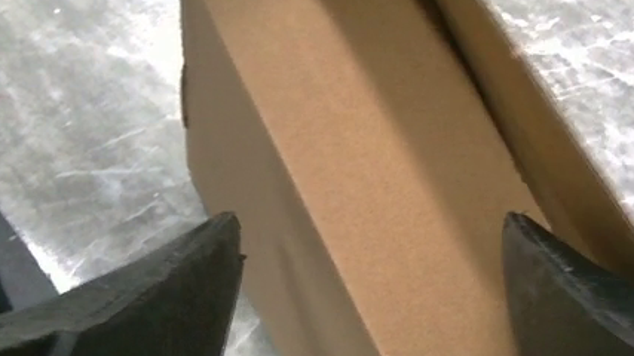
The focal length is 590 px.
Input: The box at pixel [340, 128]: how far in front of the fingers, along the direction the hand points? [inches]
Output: About 0.7 in.
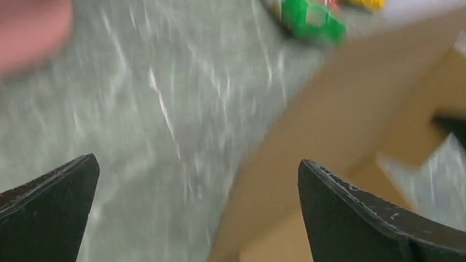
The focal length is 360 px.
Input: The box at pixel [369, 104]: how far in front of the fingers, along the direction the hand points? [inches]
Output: About 5.7 in.
